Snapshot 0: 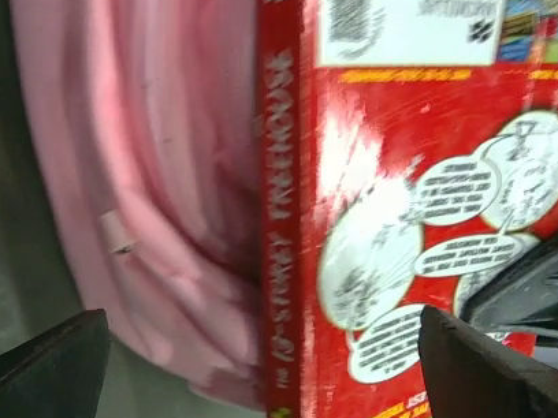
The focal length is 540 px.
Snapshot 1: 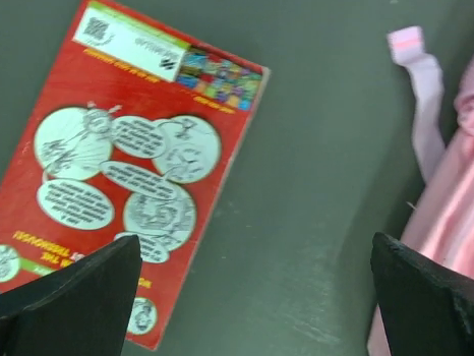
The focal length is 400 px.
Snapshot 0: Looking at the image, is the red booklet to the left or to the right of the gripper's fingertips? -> Right.
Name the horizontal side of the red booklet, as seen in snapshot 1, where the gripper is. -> Right.
